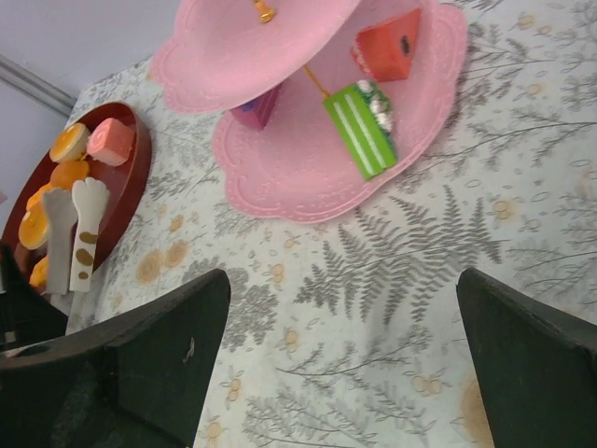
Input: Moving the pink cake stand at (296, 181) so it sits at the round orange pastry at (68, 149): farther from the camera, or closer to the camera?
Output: Farther
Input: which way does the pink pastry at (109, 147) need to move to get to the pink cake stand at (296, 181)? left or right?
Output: Right
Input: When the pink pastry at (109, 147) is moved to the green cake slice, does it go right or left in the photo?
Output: Right
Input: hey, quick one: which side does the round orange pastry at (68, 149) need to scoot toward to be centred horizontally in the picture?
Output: Right
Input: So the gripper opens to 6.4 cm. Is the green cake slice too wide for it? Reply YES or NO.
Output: NO
